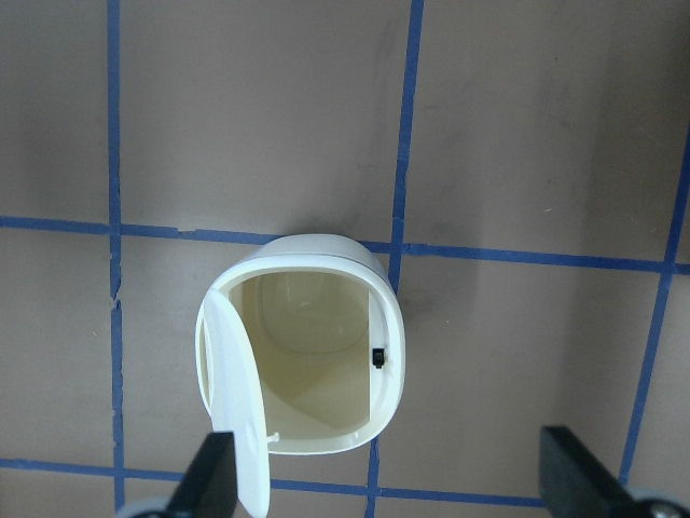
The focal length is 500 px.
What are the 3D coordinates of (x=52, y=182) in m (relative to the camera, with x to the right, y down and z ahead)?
(-0.255, -0.062, 0.423)

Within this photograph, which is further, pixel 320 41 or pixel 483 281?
pixel 483 281

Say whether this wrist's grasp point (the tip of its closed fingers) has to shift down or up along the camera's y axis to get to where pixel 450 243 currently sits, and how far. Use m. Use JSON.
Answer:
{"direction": "up", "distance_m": 0.071}

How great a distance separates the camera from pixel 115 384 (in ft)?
1.516

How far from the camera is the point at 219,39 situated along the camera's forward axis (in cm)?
39.9

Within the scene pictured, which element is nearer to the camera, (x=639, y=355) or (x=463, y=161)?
(x=463, y=161)

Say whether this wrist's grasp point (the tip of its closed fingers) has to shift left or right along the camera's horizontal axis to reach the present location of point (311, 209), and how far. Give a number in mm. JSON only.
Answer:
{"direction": "left", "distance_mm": 45}

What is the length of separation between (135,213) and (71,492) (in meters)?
0.290

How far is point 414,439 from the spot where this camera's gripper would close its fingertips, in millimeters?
331

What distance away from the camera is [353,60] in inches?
15.77

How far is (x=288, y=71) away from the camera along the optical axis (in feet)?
1.322

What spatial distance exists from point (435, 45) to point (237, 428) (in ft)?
1.045

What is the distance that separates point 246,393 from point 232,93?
0.269 meters

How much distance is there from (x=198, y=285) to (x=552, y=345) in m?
0.320

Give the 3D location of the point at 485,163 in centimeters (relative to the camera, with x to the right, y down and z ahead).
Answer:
(11.2, -7.7, 41.5)

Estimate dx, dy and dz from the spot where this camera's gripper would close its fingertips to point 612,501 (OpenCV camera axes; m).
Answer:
(0.047, -0.006, -0.050)

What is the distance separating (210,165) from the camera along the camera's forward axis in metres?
0.419

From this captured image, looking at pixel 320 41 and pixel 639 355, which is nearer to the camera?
pixel 320 41

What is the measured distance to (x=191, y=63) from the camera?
0.403 m

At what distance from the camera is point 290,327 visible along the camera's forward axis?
0.444 metres

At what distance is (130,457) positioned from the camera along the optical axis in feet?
1.566

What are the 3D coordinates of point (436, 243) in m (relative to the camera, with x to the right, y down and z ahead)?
(0.073, -0.011, 0.429)

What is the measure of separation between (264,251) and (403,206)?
143mm

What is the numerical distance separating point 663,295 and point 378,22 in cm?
33.7

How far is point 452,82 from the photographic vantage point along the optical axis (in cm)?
40.3
